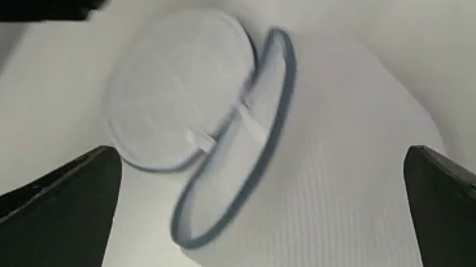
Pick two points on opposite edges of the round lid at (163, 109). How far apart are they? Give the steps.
Actual size ≈ 16.4 cm
Endpoints: (135, 164), (216, 11)
Apparent size = √((216 − 135)² + (164 − 11)²) = 173 px
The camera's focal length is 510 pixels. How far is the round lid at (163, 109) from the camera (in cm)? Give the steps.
Depth = focal length × actual size / apparent size = 510 × 16.4 / 173 = 48.3 cm
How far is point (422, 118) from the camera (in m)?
0.348
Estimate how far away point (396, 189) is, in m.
0.309
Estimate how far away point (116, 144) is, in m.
0.479
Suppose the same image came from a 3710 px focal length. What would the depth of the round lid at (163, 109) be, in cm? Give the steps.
Depth = focal length × actual size / apparent size = 3710 × 16.4 / 173 = 351.7 cm
